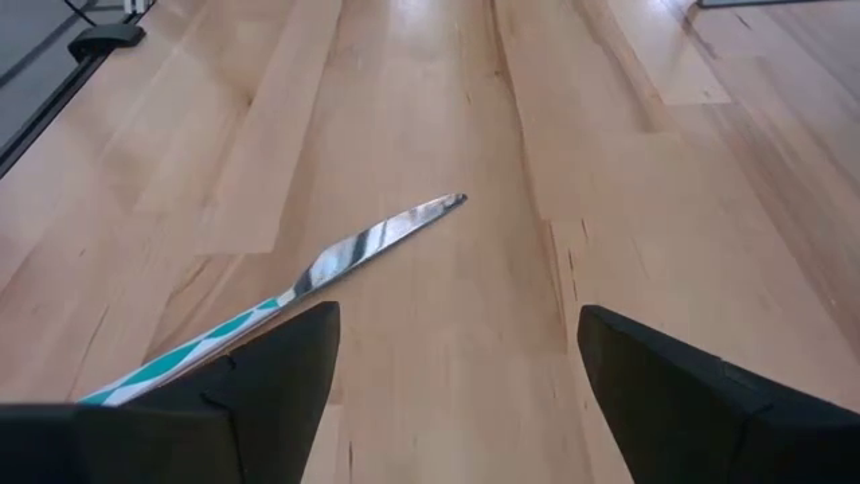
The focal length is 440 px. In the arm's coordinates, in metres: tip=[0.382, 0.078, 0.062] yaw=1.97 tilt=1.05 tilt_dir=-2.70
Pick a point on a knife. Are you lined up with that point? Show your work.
Knife: pixel (316, 276)
Where the gripper would land if it went straight down: (469, 419)
Offset right in the picture ≈ -0.071 m
Offset up in the picture ≈ 0.069 m
Picture right, in the arm's axes = (cos(yaw), sin(yaw)) = (cos(1.97), sin(1.97)) = (-0.389, 0.921)
Picture up, in the arm's axes = (-sin(yaw), cos(yaw)) = (-0.921, -0.389)
Move = offset right · picture right + offset up · picture up = -0.071 · (-0.389, 0.921) + 0.069 · (-0.921, -0.389) = (-0.036, -0.092) m
New position = tip + move = (0.382, 0.078) + (-0.036, -0.092) = (0.346, -0.014) m
Distance to move = √((-0.036)² + (-0.092)²) = 0.099 m
Lined up (within 0.02 m)? 0.099 ≥ 0.02, so no
